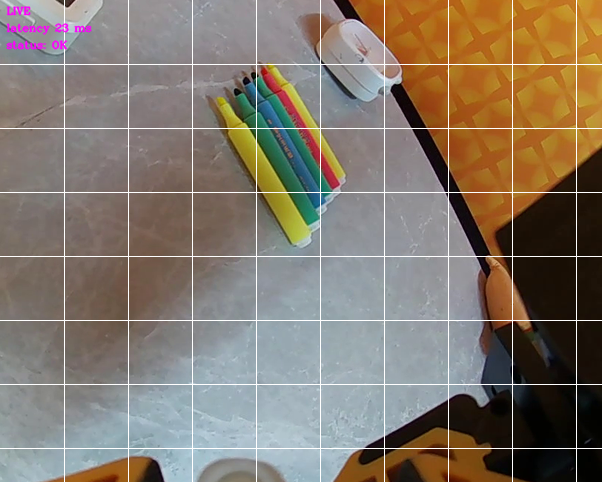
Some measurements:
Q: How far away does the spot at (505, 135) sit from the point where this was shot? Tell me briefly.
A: Close to 65.0 centimeters.
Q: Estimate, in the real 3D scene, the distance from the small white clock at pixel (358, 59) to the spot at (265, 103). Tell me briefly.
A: Straight line: 16.0 centimeters.
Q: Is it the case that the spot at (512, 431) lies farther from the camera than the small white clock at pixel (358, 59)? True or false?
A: false
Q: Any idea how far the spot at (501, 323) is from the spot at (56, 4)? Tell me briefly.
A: The distance is about 57.9 centimeters.
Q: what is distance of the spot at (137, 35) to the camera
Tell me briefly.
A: Looks like 31.6 centimeters.
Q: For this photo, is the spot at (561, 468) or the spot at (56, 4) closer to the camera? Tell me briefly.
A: the spot at (561, 468)
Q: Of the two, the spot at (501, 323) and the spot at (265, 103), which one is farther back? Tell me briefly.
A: The spot at (501, 323), I'd say.
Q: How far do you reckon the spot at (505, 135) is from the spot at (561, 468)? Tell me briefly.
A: roughly 61.7 centimeters
